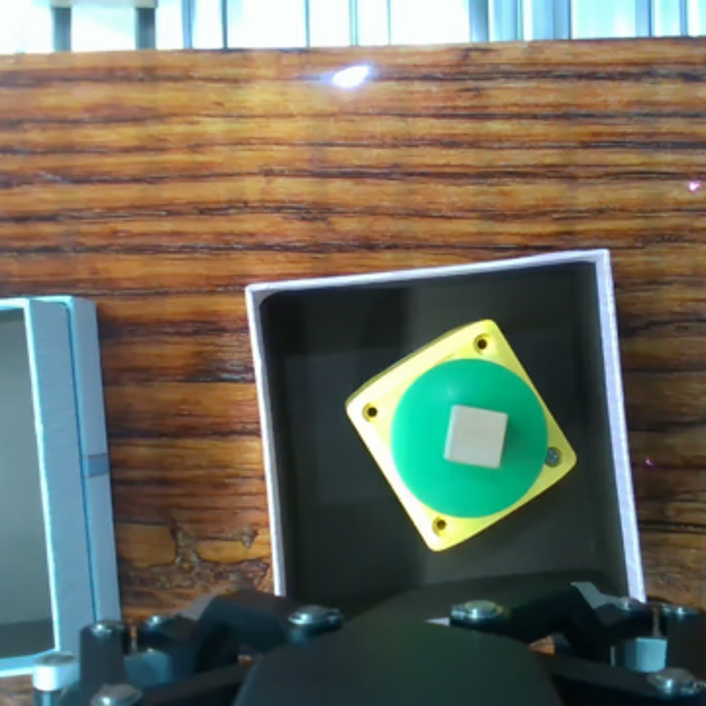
width across the green disc (inches)	2.2
the green disc depth from viewpoint (inches)	12.4
